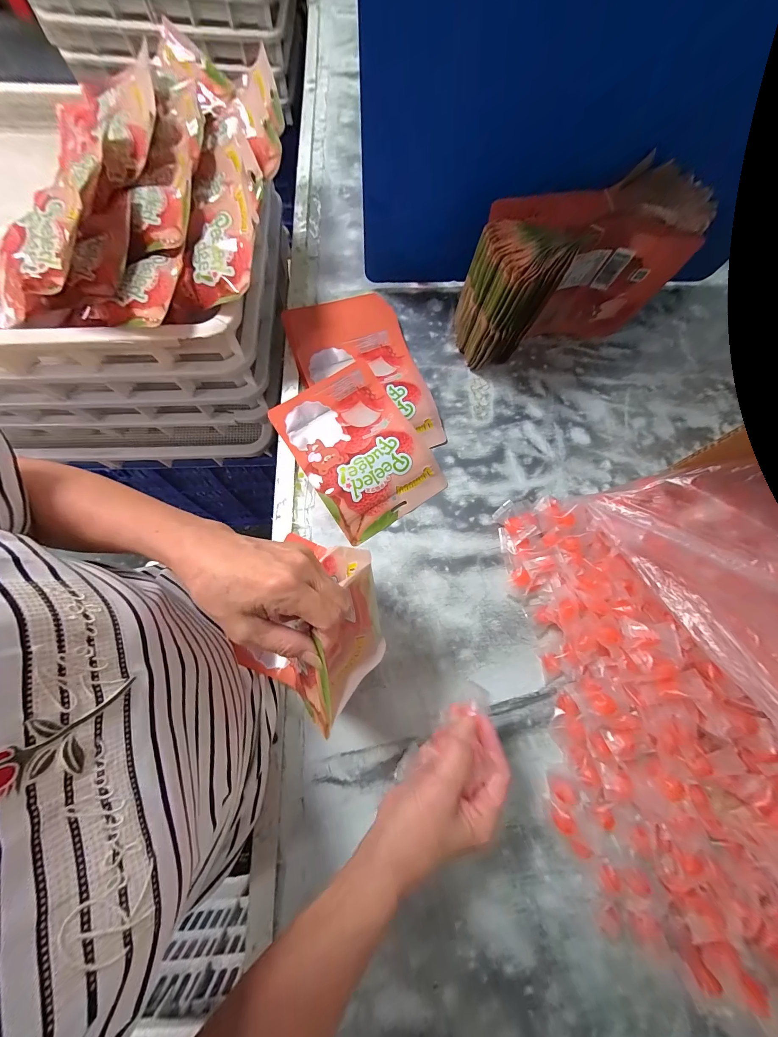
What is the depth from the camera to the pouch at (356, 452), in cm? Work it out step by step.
Edges: (315, 384), (403, 516)
Actual span across the view ~ 21.4 cm
Span in the image = sqrt((403 - 315)**2 + (516 - 384)**2) = 159 px
Focal length ~ 330 px
Depth = focal length * actual span / span in the image = 330 * 21.4 / 159 = 44.4 cm
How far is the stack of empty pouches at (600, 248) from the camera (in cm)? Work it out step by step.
Edges: (459, 297), (714, 218)
Actual span across the view ~ 37.2 cm
Span in the image = sqrt((714 - 459)**2 + (297 - 218)**2) = 267 px
Depth = focal length * actual span / span in the image = 330 * 37.2 / 267 = 46.0 cm
